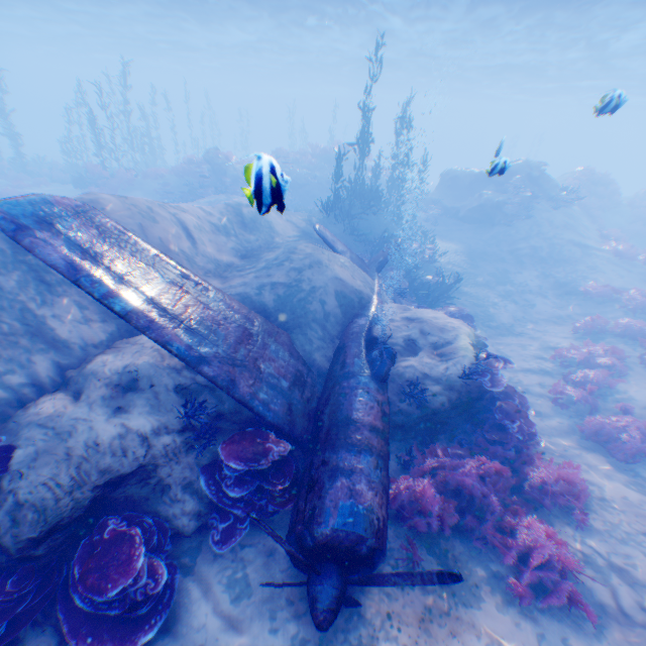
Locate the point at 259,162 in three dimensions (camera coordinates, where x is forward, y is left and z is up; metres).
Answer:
(3.03, 0.59, 1.51)

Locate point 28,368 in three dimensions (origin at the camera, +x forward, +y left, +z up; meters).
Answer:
(5.75, 5.24, -0.82)

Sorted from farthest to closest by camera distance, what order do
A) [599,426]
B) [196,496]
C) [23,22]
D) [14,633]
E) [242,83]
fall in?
1. [242,83]
2. [23,22]
3. [599,426]
4. [196,496]
5. [14,633]

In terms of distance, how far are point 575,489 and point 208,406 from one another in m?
7.55

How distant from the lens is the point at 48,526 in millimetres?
4020

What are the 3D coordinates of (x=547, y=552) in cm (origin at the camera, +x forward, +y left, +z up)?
(536, -373, -381)

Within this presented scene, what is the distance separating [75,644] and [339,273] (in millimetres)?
8318

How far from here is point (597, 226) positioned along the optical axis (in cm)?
2275

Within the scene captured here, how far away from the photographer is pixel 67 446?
457 centimetres

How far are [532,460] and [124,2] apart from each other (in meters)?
39.1

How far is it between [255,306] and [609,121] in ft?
333

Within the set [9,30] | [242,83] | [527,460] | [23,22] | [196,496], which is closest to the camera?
[196,496]

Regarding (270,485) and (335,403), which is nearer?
(270,485)

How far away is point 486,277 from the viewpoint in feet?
56.1

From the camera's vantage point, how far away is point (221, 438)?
5.90m

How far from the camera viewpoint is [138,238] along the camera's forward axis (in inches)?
244

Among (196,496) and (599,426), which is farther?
(599,426)

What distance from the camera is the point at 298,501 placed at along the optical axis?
4.93 metres

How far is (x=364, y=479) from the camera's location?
15.9 ft

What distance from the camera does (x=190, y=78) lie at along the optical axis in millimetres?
66375

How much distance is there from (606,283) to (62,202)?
70.5ft

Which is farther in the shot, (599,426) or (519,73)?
(519,73)

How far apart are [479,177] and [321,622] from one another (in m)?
25.3
